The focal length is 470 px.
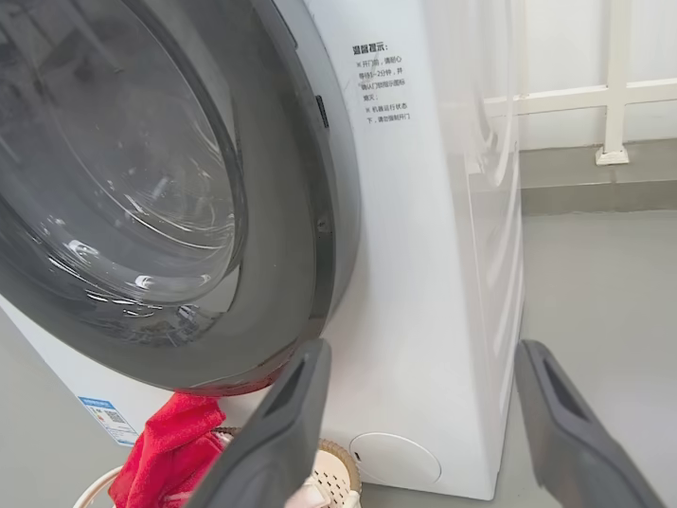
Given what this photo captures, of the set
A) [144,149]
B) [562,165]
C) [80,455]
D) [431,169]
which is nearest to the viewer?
[431,169]

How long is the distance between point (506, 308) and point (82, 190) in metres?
0.50

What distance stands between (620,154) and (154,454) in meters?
1.19

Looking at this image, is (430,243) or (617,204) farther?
(617,204)

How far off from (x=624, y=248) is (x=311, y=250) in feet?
2.86

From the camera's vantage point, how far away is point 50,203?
524mm

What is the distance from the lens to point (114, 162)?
1.570 feet

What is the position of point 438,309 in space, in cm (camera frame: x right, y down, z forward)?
(8.5, 4.7, 38.6)

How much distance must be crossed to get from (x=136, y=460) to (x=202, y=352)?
19.3cm

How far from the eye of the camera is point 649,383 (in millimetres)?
621

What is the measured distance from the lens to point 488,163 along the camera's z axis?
18.32 inches

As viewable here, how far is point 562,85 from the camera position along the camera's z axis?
3.824ft

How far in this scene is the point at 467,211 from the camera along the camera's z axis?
376 millimetres

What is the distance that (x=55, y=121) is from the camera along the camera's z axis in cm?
47.3

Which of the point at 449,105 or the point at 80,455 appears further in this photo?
the point at 80,455

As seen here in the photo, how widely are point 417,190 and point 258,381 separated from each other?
0.24 metres

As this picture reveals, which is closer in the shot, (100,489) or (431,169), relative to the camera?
(431,169)

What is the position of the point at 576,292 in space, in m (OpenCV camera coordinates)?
(0.466, 0.072, 0.857)

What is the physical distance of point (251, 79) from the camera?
1.003 ft

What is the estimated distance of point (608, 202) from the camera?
106.9 cm

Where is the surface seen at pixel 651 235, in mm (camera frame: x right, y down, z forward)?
(697, -47, 959)

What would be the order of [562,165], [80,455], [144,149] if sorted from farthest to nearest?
[562,165], [80,455], [144,149]

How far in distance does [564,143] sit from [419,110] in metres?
1.13
